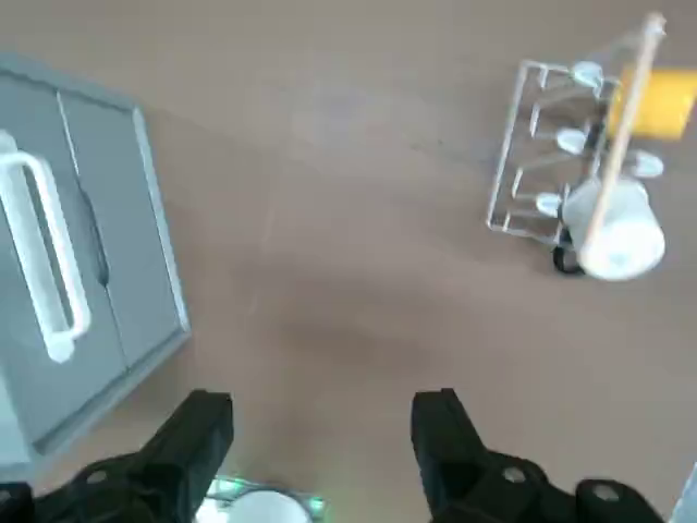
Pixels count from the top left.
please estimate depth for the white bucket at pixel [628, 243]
46 cm.

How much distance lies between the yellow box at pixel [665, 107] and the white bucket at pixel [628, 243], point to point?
14 cm.

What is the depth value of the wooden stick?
40 cm.

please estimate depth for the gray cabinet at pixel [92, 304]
44 cm.

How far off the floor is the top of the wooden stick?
18 cm.

